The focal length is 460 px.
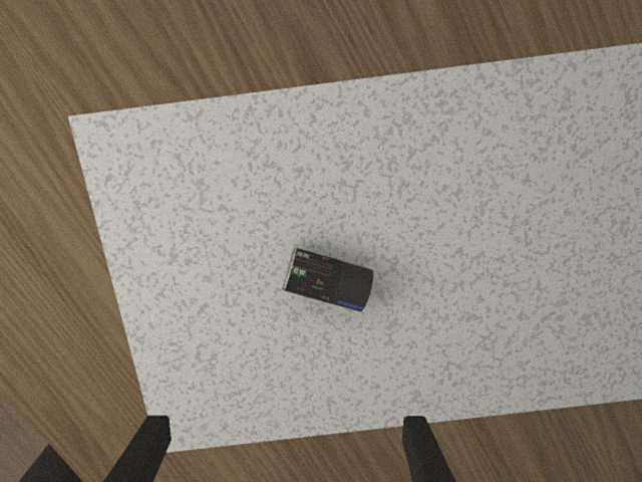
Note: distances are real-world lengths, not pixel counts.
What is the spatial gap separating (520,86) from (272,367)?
0.931 feet

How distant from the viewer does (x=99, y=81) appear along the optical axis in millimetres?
315

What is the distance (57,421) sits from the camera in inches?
15.37

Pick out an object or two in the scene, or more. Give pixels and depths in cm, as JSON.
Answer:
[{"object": "battery", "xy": [328, 279], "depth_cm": 32.3}]

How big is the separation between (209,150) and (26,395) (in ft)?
0.860

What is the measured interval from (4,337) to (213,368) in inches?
6.63

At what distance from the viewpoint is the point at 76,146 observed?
0.325m

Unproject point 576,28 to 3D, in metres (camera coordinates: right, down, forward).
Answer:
(0.173, -0.144, 0.310)

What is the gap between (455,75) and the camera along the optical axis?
12.44 inches

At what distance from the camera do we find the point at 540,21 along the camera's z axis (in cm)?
30.8

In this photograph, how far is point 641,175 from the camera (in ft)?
1.107

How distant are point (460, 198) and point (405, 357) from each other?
0.453ft

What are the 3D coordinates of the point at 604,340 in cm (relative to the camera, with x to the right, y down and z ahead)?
(23.3, 8.2, 37.5)

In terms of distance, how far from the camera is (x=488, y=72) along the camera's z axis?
316 millimetres

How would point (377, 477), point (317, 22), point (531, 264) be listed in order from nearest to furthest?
point (317, 22), point (531, 264), point (377, 477)

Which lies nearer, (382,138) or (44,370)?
(382,138)

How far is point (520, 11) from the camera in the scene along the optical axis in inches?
12.06

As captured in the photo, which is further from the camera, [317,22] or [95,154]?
[95,154]
